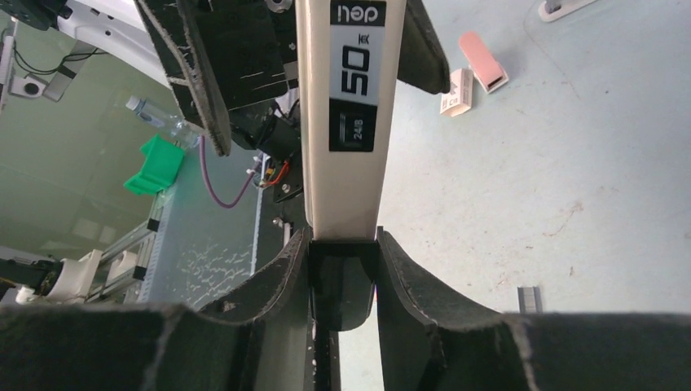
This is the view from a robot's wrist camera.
Quick one: depth of pixel x=273, y=39 in cm? Spell it out.
Answer:
Nineteen centimetres.
Need the closer of pixel x=318, y=114 and pixel x=146, y=256 to the camera.
Answer:
Pixel x=318, y=114.
How far is pixel x=1, y=274 to pixel x=90, y=93 in cm? Spell it out.
Answer:
Seventy-four centimetres.
What's the length of the vector from pixel x=273, y=39 to pixel x=95, y=21 in cm? Spell it out.
Answer:
Thirty-four centimetres.
How far is pixel x=275, y=177 from me, looking through this camera in cm? Spell it out.
Answer:
Fifty-nine centimetres.
